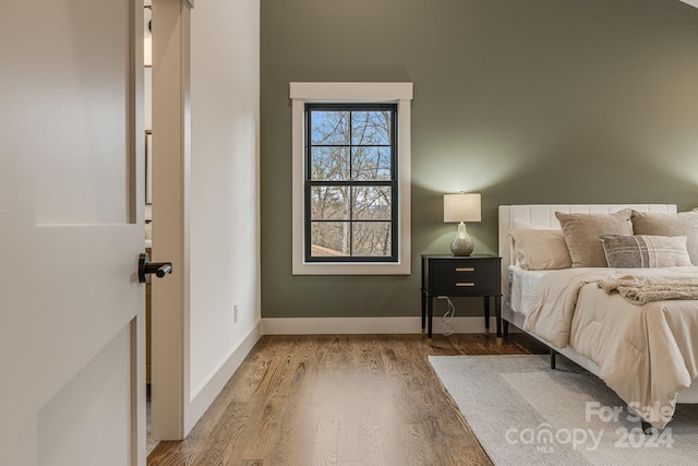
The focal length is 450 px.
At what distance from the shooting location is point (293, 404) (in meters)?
2.45

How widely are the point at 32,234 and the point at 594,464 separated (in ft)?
6.87

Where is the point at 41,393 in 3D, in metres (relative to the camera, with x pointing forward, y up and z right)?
(0.54, -0.19, -0.37)

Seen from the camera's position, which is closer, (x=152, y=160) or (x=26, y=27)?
(x=26, y=27)

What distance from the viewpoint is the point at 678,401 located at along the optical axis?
6.84 ft

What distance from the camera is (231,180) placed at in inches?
119

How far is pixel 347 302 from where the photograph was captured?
406cm

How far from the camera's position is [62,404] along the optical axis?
629 millimetres

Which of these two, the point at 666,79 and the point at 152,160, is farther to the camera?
the point at 666,79

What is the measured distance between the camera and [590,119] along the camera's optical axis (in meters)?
4.12

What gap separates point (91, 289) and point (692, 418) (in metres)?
2.73

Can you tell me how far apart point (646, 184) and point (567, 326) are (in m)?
2.30

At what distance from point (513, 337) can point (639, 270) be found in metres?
1.26

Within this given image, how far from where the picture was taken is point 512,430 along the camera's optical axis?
2.12 m

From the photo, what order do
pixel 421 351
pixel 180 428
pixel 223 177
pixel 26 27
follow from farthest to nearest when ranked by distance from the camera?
pixel 421 351
pixel 223 177
pixel 180 428
pixel 26 27

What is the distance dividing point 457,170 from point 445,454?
2712 mm

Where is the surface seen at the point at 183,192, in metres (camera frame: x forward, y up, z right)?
(2.04, 0.18, -0.75)

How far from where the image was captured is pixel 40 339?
540 mm

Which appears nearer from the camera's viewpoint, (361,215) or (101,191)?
(101,191)

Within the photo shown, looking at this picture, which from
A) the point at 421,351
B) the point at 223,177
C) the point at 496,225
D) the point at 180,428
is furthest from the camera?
the point at 496,225

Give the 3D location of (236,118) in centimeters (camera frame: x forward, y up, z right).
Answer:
(316, 80, -79)

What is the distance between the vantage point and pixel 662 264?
317cm

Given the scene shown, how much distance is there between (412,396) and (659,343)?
4.07 ft
